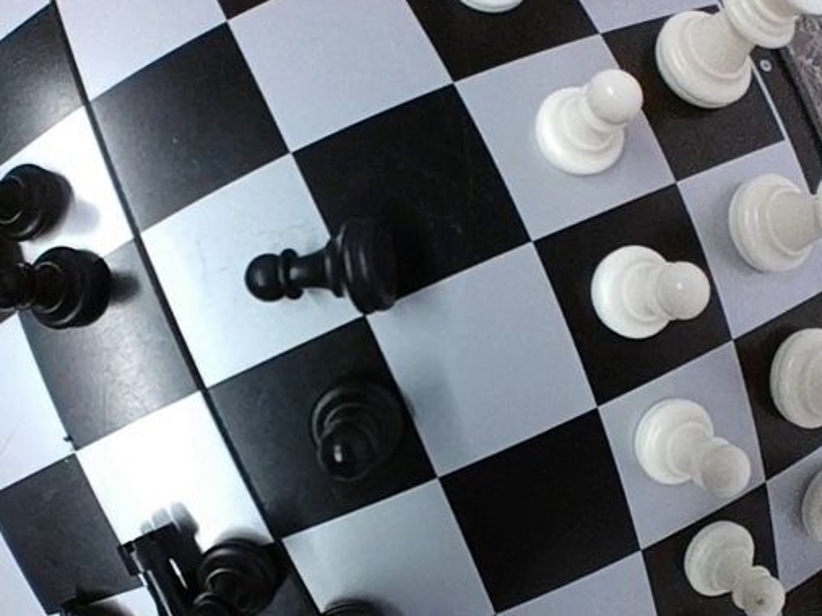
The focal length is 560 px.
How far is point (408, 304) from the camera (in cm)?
9.4
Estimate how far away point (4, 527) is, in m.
0.109
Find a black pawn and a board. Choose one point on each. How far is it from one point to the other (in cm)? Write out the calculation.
Black pawn: at (354, 265), depth ≈ 8.0 cm
Board: at (218, 127), depth ≈ 9.2 cm
Difference across the image ≈ 3.8 cm
Depth difference = 9.2 - 8.0 = 1.2 cm
Distance = √(difference across the image² + depth difference²) = √(3.8² + 1.2²) = 4.0 cm
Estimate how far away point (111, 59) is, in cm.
9.2
